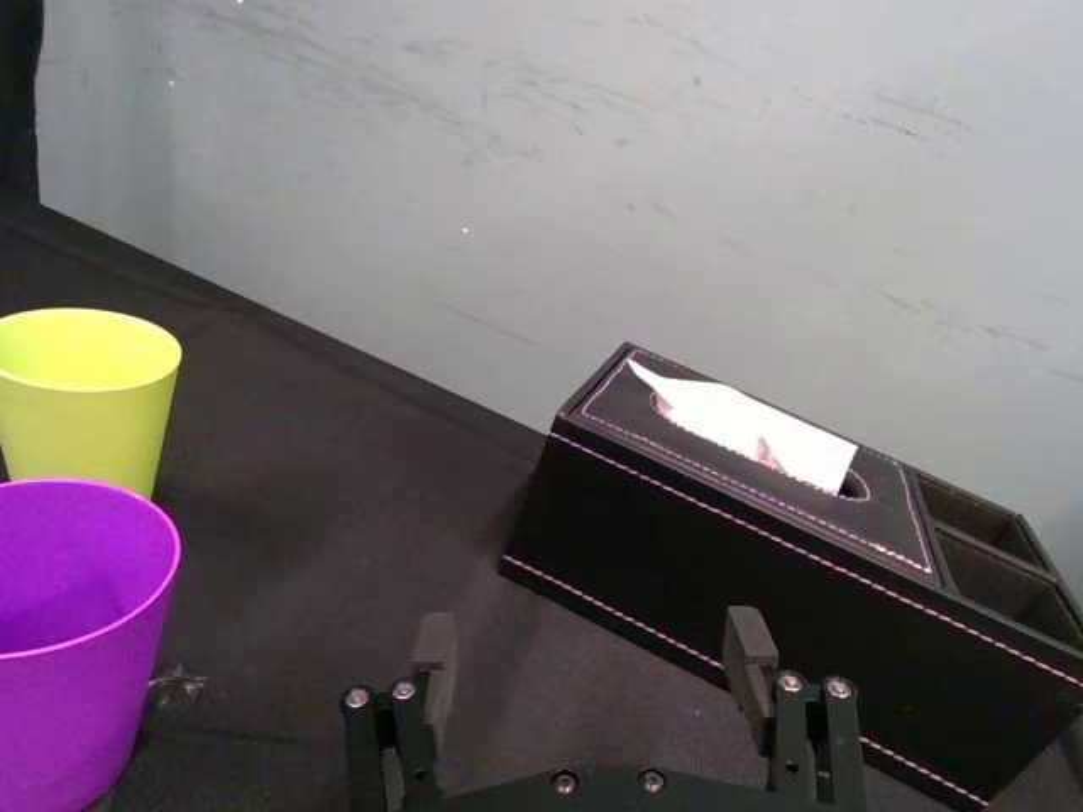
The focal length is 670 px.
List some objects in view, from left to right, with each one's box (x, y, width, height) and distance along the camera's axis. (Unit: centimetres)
1. purple plastic cup: [0, 480, 181, 332]; 20.0 cm
2. yellow-green plastic cup: [0, 308, 181, 189]; 22.3 cm
3. black leather tissue box: [501, 345, 582, 465]; 26.6 cm
4. white tissue: [628, 360, 228, 134]; 33.3 cm

